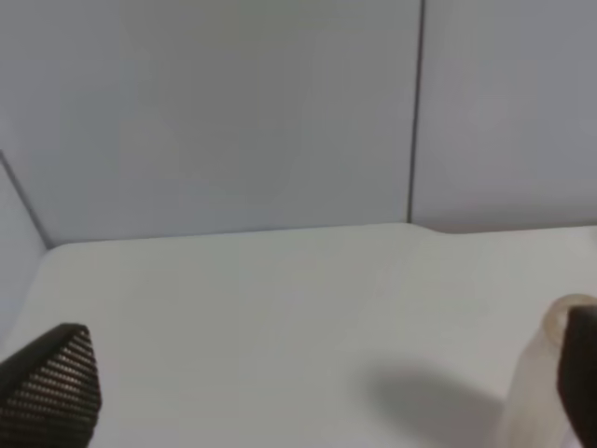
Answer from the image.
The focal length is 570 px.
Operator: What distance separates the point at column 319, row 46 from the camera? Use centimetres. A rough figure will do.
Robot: Roughly 50 cm.
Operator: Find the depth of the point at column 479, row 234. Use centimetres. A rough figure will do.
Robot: The point at column 479, row 234 sits about 60 cm away.
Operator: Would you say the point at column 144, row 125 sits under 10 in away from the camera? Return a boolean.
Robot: False
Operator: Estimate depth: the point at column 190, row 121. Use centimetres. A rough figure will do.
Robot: It's roughly 54 cm from the lens.
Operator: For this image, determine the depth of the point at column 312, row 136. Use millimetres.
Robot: Depth: 558 mm.
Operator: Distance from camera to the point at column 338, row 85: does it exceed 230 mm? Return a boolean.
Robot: True
